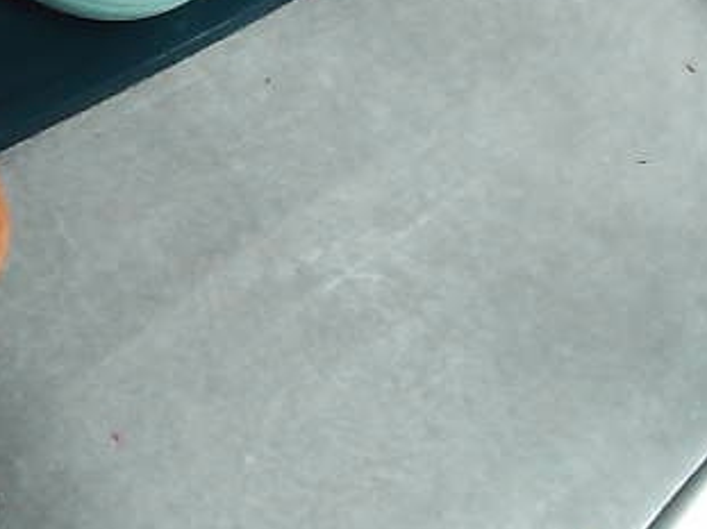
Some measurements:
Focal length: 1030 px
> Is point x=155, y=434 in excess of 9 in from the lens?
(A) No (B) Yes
B
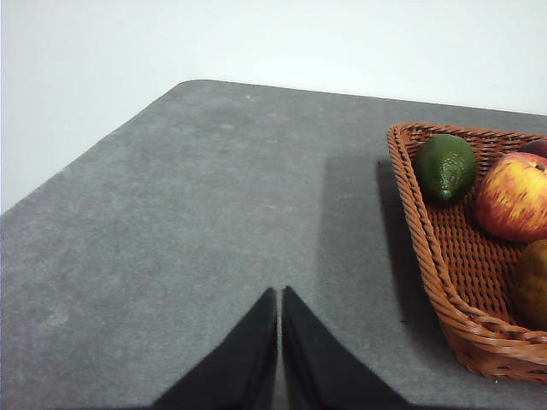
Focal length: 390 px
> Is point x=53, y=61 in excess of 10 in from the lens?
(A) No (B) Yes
B
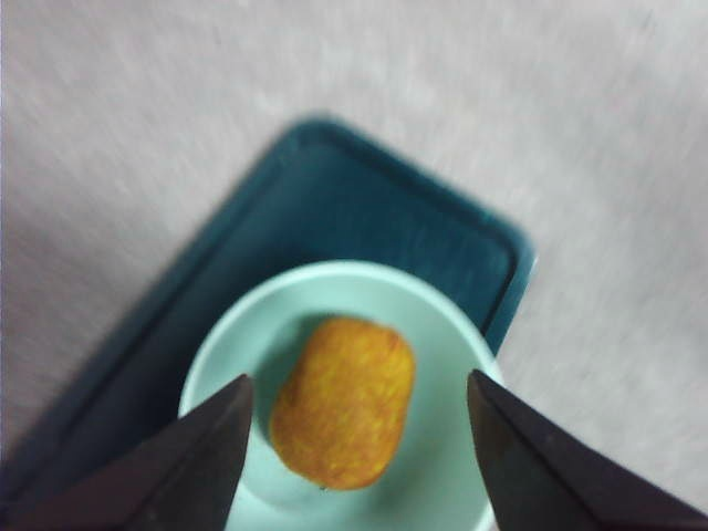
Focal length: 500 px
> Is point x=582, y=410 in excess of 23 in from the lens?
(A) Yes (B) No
B
